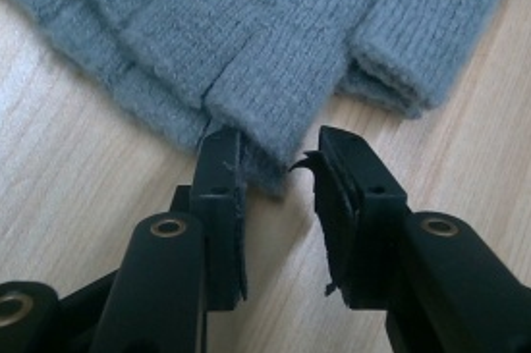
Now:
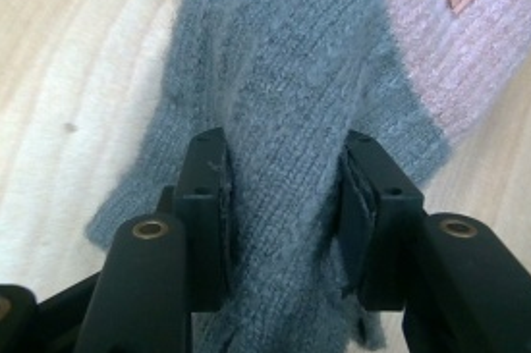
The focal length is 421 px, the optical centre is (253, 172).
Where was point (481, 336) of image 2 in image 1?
on the gripper
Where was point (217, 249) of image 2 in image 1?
on the gripper
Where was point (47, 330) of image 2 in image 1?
on the gripper
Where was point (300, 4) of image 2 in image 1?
out of view
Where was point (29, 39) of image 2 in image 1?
out of view
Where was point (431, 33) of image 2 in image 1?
out of view
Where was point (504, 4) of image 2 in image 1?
out of view
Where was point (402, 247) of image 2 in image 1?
on the gripper
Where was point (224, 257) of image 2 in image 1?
on the gripper
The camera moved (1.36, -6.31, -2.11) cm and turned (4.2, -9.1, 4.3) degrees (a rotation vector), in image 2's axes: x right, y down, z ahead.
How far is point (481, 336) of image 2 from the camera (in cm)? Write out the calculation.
In image 1: it moves with the camera, so can't triangulate
Depth by eye ≈ 5.2 cm
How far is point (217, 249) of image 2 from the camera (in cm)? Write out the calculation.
In image 1: it moves with the camera, so can't triangulate
Depth by eye ≈ 7.9 cm
